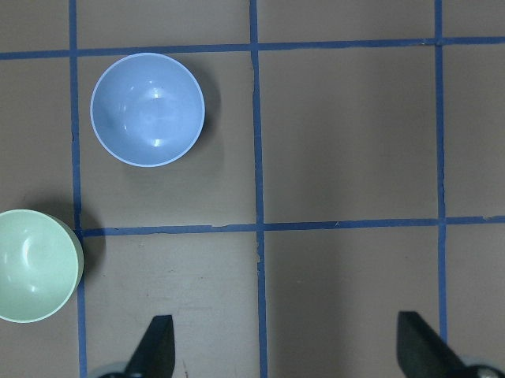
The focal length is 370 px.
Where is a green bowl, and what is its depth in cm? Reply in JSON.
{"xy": [31, 266], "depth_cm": 48.2}
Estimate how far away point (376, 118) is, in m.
0.484
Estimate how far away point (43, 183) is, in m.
0.488
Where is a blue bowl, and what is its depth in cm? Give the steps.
Pixel: (147, 108)
Edge pixels: (90, 109), (204, 109)
Size in the image = 204 − 90 = 114 px
Physical size ≈ 13.6 cm
Depth = focal length × physical size / size in the image = 370 × 13.6 / 114 = 44.1 cm
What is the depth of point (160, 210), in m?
0.487
